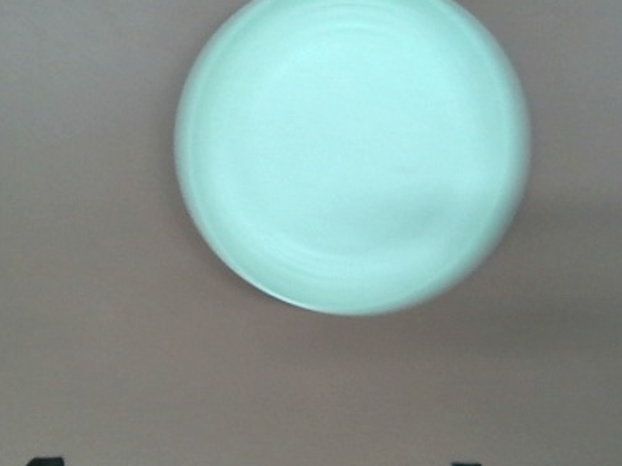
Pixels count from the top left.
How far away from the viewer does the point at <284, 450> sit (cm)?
Somewhere near 50.8 cm.
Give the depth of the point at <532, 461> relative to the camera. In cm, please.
I'd estimate 50.7 cm.
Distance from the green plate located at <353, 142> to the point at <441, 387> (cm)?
Around 19.8 cm, point to point.
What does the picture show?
It shows a pale mint-green plate on a plain greyish-brown surface, seen from above.
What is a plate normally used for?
Serving or holding food.
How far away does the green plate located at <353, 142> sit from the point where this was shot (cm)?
It's about 45.5 cm away.
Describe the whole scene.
A round, pale mint-green plate lies on a plain greyish-brown surface, with its top edge cut off by the frame. The plate looks empty and the picture is a little blurry. Two small dark shapes, probably the gripper's tips, show at the bottom edge.
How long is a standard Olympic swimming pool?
An Olympic swimming pool is 50 metres long.
